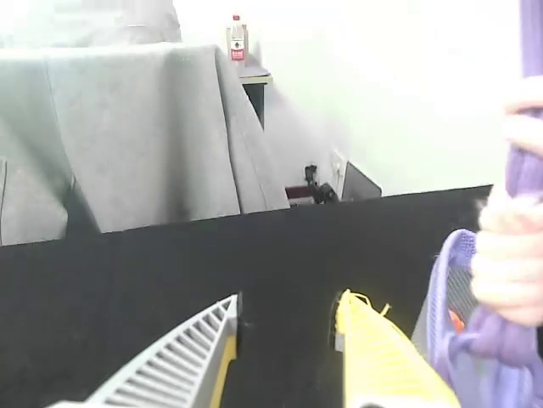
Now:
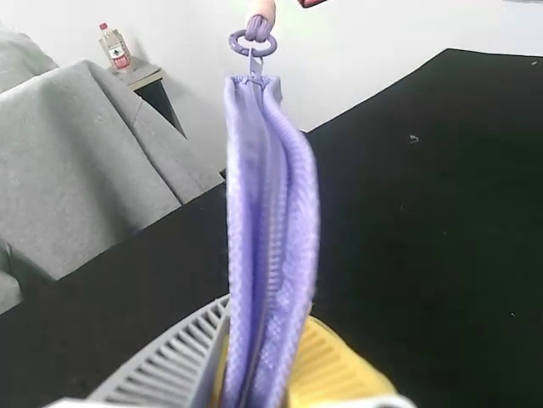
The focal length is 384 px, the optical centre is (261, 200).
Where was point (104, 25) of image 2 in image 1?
[237, 17]
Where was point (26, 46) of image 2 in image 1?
[166, 9]
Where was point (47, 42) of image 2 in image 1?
[182, 12]
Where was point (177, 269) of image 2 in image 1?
[214, 273]
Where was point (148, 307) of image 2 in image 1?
[173, 298]
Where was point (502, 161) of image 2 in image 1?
out of view
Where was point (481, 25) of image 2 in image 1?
out of view
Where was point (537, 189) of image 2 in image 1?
out of view
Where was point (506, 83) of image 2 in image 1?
out of view
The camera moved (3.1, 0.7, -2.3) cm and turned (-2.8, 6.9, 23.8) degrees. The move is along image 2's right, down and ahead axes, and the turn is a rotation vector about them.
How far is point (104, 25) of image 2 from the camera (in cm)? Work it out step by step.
In image 1: (237, 17)
Lens distortion: small
Corrected for the turn = (237, 17) rotated by (2.8, -6.9, -23.8) degrees = (110, 25)
Shift in x = 110 - 104 = 6 px, too small to triangulate
Estimated depth: about 175.2 cm
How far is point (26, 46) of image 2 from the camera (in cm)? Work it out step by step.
In image 1: (166, 9)
Lens distortion: small
Corrected for the turn = (166, 9) rotated by (2.8, -6.9, -23.8) degrees = (34, 44)
Shift in x = 34 - 26 = 8 px, too small to triangulate
Estimated depth: about 84.2 cm
